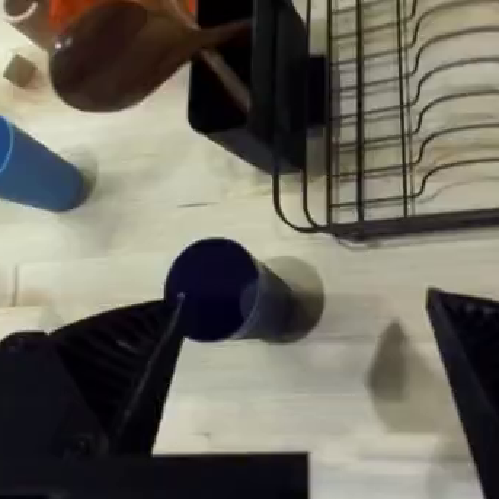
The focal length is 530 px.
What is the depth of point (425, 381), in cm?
41.4
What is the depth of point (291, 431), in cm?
44.0
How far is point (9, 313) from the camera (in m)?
0.562
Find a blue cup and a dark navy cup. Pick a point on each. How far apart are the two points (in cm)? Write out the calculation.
Blue cup: pixel (29, 176), depth ≈ 49.8 cm
Dark navy cup: pixel (204, 282), depth ≈ 39.1 cm
Offset across the image ≈ 20.5 cm
Depth offset = 49.8 − 39.1 = 10.7 cm
Straight-line distance = √(offset across the image² + depth offset²) = √(20.5² + 10.7²) = 23.1 cm
